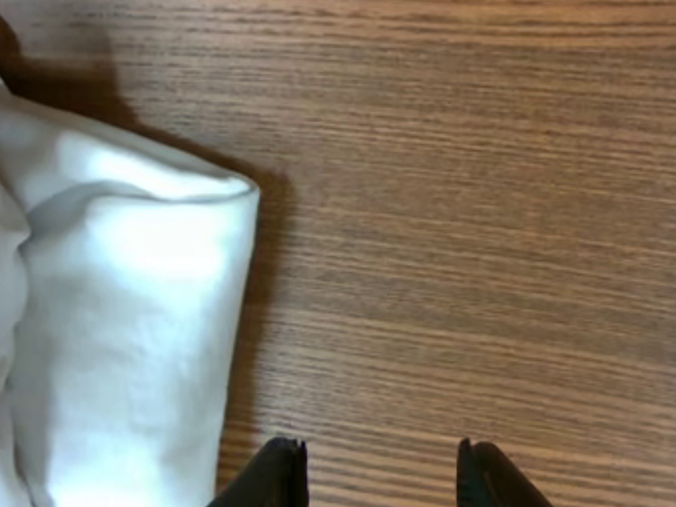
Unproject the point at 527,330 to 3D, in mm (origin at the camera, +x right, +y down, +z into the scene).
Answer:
(56, 22, 187)

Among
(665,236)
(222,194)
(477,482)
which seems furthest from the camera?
(222,194)

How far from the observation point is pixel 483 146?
6.97 inches

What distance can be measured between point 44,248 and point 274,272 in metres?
0.072

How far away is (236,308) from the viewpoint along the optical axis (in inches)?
7.85

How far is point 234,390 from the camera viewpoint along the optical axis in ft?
0.720

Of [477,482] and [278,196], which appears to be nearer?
[477,482]

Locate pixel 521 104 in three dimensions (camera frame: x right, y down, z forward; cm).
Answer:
(5.0, -4.0, 17.1)

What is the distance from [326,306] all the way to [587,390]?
0.082 metres

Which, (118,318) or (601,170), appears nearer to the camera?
(601,170)

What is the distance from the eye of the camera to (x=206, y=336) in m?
0.198

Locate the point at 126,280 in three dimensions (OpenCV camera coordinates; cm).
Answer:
(-6.3, 0.8, 19.9)

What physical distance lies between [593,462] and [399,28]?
0.456ft

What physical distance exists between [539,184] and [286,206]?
0.245ft

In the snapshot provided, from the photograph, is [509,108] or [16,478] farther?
[16,478]

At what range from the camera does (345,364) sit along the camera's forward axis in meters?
0.206

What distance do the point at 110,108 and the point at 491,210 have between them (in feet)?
0.398

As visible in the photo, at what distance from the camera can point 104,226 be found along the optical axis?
0.199m

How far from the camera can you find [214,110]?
196mm

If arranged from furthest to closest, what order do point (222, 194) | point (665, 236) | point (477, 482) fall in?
point (222, 194) > point (665, 236) > point (477, 482)

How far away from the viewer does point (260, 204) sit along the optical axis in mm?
199

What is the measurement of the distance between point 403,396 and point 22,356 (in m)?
0.120

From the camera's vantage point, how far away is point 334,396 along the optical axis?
21.0 cm
